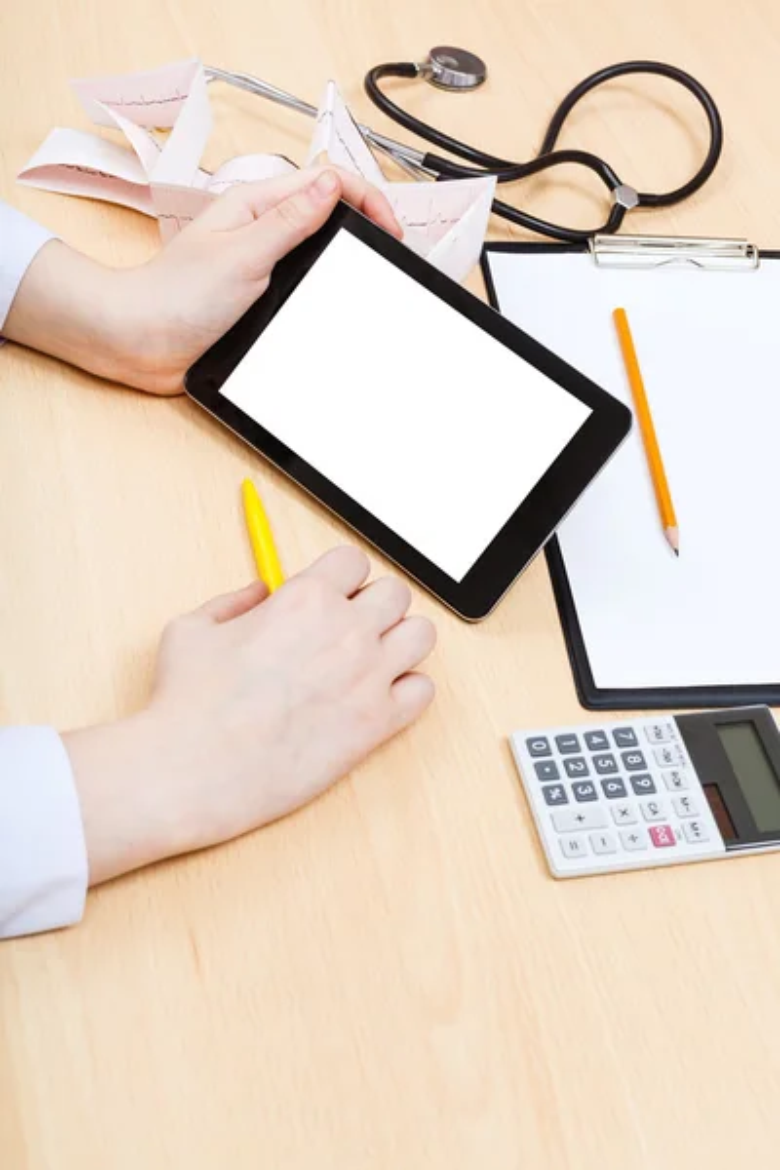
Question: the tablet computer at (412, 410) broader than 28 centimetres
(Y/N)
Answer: N

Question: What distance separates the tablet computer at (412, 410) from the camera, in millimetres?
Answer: 1052 millimetres

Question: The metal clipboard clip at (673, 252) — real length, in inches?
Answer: 4.3 inches

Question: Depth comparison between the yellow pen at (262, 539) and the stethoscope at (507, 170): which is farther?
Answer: the stethoscope

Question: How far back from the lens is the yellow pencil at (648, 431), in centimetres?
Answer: 112.0 centimetres

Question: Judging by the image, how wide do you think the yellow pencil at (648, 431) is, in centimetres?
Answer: 0.7 centimetres

